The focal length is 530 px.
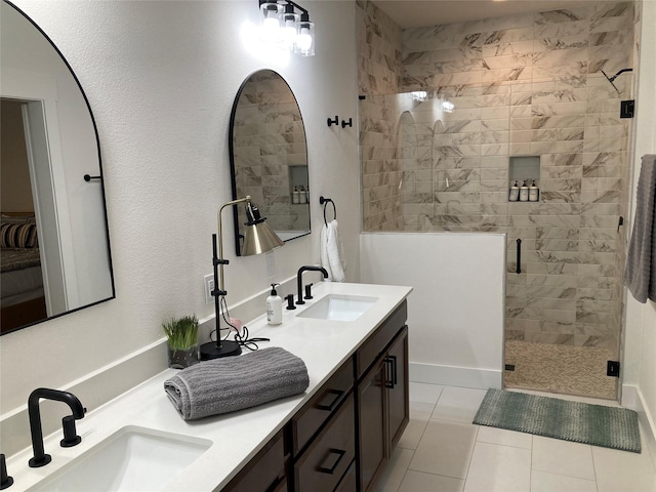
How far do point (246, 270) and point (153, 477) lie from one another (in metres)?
1.10

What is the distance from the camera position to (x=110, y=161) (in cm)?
158

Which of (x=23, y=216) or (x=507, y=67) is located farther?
(x=507, y=67)

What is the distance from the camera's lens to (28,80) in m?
1.32

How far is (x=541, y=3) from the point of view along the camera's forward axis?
4035 millimetres

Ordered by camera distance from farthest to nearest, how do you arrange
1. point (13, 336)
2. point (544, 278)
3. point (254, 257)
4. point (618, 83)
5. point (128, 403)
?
point (544, 278) → point (618, 83) → point (254, 257) → point (128, 403) → point (13, 336)

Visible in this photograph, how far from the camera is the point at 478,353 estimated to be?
11.6 ft

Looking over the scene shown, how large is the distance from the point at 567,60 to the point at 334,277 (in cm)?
270

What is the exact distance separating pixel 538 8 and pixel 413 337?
2.74 metres

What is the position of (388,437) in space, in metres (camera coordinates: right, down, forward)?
(0.28, 0.88, 2.45)

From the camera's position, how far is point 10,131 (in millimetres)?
1273

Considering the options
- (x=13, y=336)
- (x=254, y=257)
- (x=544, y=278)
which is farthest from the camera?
(x=544, y=278)

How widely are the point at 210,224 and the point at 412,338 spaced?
206 cm

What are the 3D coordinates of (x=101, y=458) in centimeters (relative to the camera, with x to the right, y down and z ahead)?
(-56, 53, 132)

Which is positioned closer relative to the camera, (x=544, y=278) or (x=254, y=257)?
(x=254, y=257)

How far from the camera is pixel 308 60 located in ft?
9.46

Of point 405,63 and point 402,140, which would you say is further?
point 405,63

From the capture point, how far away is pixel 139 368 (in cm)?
168

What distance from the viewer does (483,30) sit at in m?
4.41

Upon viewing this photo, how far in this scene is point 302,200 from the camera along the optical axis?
288cm

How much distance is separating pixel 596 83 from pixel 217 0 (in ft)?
8.21

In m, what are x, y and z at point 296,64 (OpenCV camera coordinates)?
(-0.16, -0.94, 2.75)

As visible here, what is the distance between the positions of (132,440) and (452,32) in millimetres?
4191
